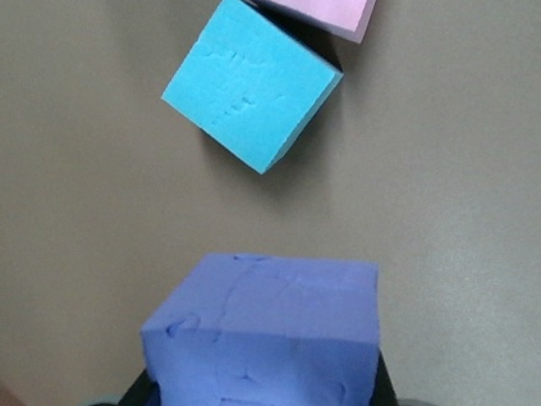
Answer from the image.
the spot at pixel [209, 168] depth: 12.0 inches
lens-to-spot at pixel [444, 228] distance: 11.2 inches
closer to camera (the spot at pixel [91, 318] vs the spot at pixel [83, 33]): the spot at pixel [83, 33]
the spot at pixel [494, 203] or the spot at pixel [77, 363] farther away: the spot at pixel [77, 363]
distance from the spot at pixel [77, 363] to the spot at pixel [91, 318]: 1.5 inches
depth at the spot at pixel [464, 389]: 12.0 inches
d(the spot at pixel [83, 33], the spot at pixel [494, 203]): 10.2 inches
